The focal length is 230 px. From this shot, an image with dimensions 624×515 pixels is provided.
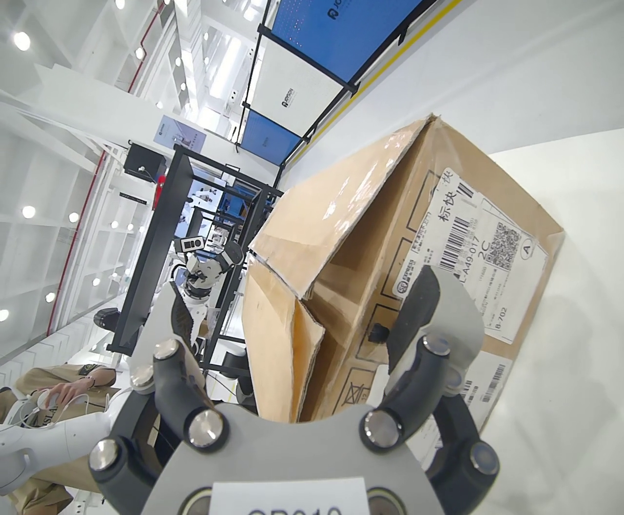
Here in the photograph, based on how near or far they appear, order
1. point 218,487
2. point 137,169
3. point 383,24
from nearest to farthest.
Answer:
1. point 218,487
2. point 383,24
3. point 137,169

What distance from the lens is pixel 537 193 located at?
0.199 metres

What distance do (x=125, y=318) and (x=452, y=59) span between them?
2.112 metres

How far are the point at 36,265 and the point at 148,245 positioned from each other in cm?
543.1

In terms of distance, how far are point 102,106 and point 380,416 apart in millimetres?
4635

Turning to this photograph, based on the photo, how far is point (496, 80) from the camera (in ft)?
3.205

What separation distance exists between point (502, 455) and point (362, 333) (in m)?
0.167

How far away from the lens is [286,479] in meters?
0.054

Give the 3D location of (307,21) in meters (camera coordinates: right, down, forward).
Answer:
(0.052, -2.095, 1.946)

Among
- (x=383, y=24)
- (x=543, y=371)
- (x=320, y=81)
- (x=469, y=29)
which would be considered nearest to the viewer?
(x=543, y=371)

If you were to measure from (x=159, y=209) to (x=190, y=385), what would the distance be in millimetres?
939

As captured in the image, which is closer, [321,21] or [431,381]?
[431,381]

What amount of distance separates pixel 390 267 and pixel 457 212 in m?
0.058

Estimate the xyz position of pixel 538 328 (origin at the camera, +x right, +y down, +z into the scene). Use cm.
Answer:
(18.7, 5.5, 17.5)

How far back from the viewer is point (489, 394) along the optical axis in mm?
179

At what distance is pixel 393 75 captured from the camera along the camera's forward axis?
187.5cm

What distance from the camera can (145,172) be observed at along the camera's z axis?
3.453 m

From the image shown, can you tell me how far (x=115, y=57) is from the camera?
12.712 feet

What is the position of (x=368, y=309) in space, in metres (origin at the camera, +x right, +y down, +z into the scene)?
(0.037, 0.030, 0.135)

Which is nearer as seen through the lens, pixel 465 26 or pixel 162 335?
pixel 162 335

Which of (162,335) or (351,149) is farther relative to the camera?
(351,149)

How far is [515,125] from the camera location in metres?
0.849

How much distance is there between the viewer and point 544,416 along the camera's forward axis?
0.504ft
